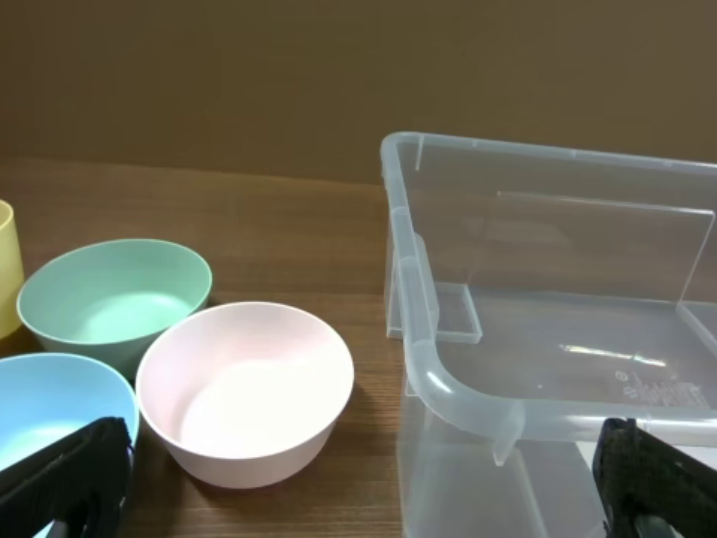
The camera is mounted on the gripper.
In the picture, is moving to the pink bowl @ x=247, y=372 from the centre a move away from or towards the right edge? Away from.
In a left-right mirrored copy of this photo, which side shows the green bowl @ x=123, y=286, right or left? Right.
